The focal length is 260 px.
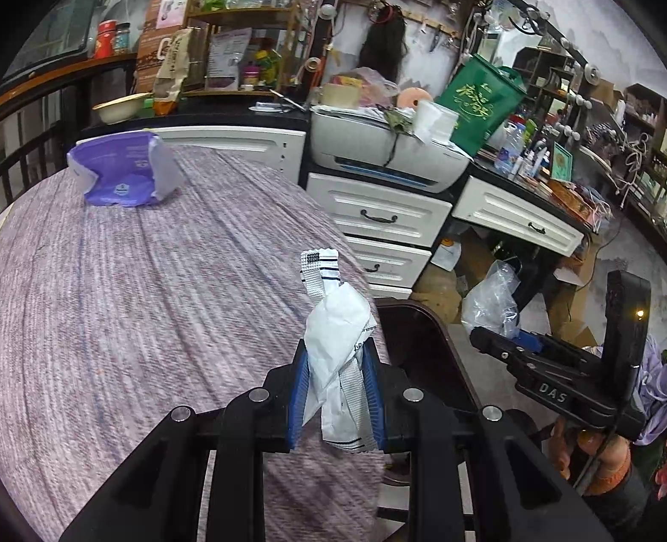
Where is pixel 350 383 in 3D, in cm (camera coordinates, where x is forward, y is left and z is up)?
(10.6, -0.7, -4.9)

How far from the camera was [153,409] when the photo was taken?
113mm

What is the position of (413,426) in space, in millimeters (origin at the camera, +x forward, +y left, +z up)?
(64, -23, -45)

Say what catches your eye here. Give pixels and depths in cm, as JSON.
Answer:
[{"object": "purple-clothed table", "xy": [145, 292], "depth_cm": 17.1}, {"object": "twisted white wrapper", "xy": [336, 330], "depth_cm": 10.9}, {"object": "bin", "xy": [421, 335], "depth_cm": 46.5}, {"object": "purple pouch", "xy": [123, 173], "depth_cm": 23.5}]

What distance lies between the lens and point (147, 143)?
207 millimetres

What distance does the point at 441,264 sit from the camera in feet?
3.418

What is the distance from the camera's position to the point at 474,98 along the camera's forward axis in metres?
0.561

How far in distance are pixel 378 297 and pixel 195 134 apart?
2.596 feet

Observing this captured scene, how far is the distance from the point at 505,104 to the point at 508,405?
46.75 inches

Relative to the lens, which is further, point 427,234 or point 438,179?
point 427,234

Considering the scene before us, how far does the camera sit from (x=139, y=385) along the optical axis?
120 mm

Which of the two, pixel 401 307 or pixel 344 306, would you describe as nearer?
pixel 344 306

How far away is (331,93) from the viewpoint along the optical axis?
54.3 cm

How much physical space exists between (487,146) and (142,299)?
1042mm

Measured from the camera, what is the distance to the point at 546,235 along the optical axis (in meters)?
0.784

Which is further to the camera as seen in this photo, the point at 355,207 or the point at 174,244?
the point at 355,207

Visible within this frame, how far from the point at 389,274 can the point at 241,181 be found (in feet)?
2.107

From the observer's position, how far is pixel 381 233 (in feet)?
2.542
